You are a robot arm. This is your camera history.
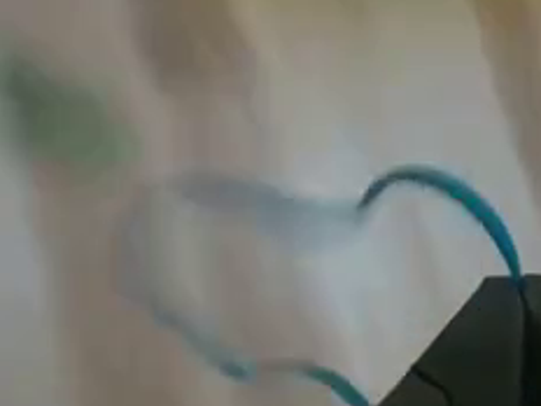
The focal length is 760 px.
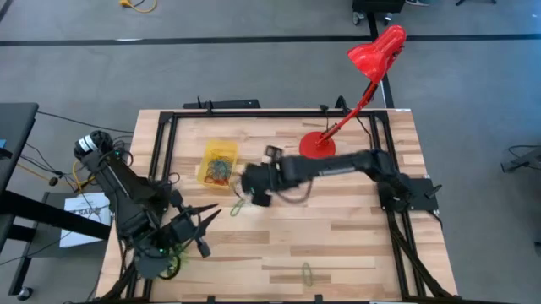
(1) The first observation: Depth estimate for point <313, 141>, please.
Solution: Approx. 28.2 cm
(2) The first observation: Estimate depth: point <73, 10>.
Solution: Approx. 27.3 cm
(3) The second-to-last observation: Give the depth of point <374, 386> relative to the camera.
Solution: Approx. 27.7 cm
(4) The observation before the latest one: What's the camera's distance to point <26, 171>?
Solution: Approx. 26.5 cm
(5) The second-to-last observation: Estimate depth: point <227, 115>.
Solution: Approx. 27.8 cm
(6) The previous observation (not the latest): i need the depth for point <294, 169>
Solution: Approx. 28.0 cm
